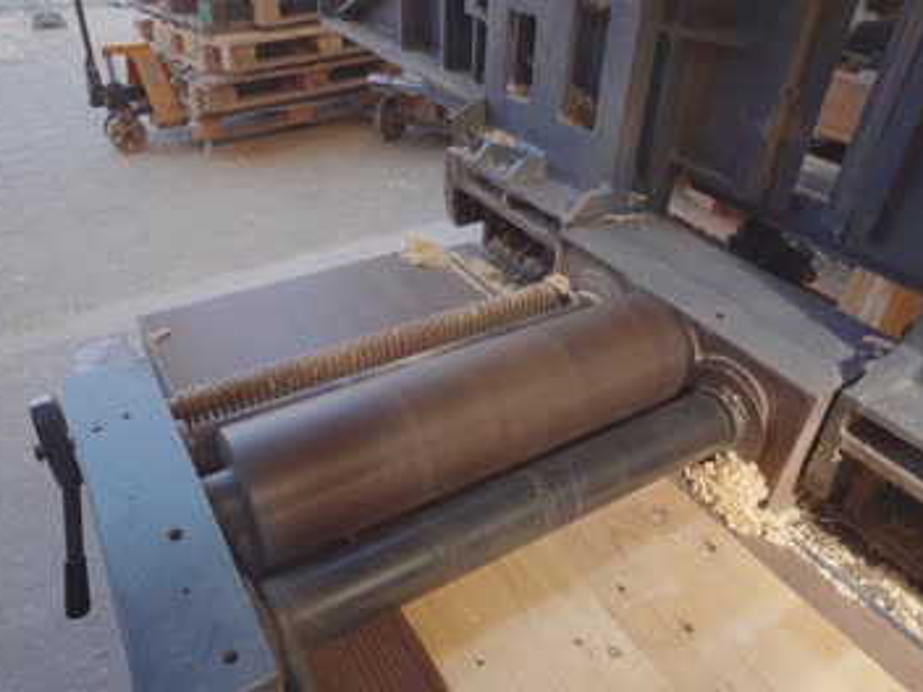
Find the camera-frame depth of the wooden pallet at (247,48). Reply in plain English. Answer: Its depth is about 123.2 inches.
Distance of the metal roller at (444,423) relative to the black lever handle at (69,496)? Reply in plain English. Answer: approx 14.8 inches
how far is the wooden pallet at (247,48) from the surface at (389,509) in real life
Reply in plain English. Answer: 106.2 inches
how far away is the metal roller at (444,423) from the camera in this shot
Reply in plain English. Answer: It's roughly 33.1 inches from the lens.
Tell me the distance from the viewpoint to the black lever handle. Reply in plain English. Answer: 32.8 inches or so.
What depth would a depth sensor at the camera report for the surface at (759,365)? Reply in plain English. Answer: Roughly 35.9 inches.
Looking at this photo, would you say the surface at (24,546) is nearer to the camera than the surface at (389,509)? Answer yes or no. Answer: No
